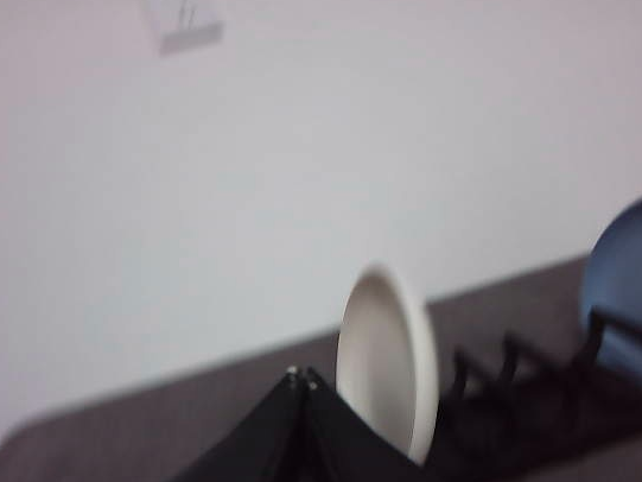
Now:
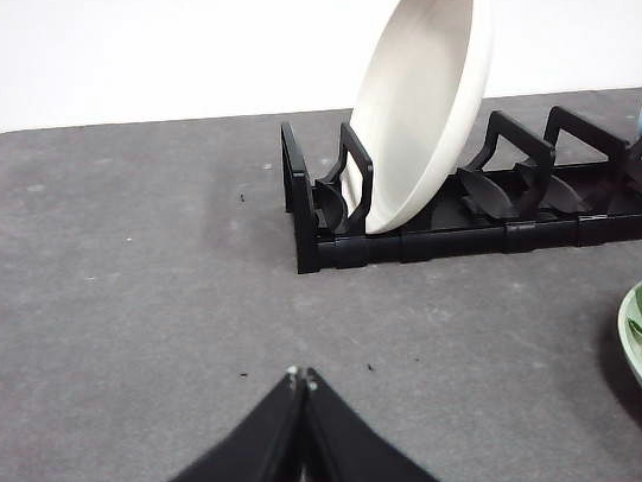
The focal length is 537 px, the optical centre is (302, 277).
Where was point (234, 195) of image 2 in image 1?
hidden
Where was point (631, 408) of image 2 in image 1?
out of view
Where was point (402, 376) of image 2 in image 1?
out of view
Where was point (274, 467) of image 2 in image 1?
on the gripper
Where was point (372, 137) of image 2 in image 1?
[358, 392]
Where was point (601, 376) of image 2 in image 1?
out of view
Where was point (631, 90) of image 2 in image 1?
[571, 256]
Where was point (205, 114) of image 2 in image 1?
[208, 361]
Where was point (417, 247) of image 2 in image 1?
out of view
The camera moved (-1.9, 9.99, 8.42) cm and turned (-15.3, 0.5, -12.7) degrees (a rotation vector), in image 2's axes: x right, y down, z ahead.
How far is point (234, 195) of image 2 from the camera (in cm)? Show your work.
Same point in image 1: hidden, so can't triangulate
Depth ~ 52.0 cm
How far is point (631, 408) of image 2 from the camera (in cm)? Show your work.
Same point in image 1: out of view, so can't triangulate
Depth ~ 27.7 cm
